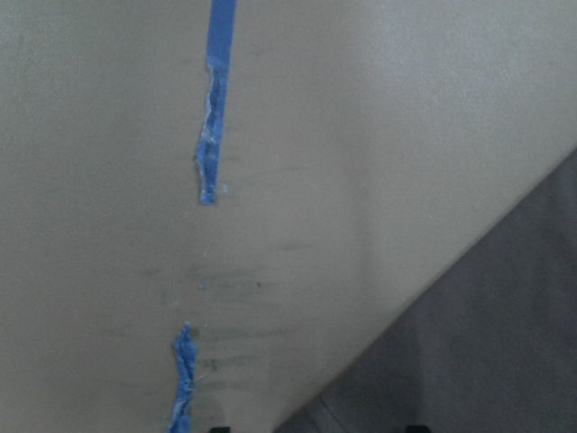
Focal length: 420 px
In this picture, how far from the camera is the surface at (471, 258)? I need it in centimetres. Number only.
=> 16
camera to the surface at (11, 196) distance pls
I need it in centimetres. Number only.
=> 16
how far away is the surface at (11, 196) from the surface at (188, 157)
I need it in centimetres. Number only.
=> 7
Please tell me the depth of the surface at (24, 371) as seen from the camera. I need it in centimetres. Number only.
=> 15
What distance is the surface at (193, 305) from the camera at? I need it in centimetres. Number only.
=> 16
